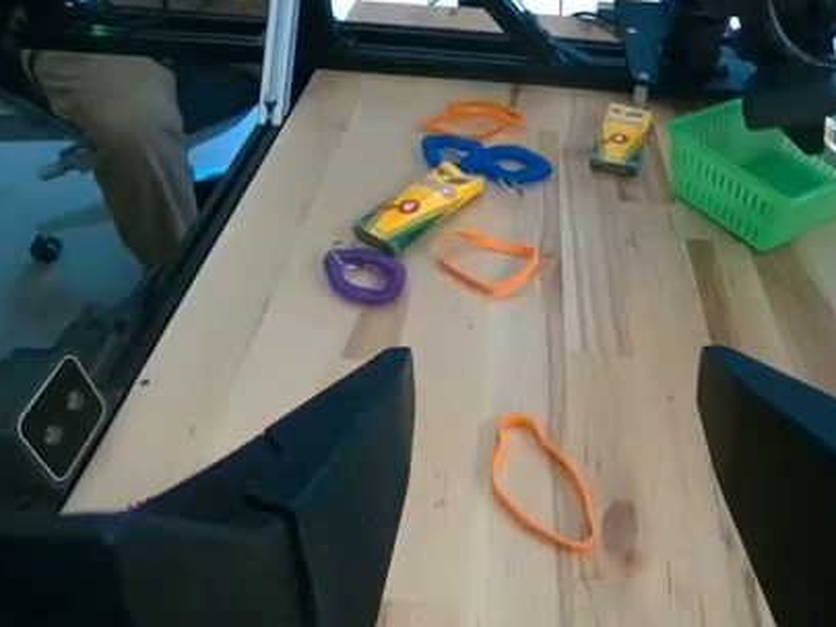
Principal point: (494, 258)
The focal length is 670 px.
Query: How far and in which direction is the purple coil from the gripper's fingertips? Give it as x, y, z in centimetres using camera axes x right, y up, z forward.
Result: [-10.5, 1.8, 31.6]
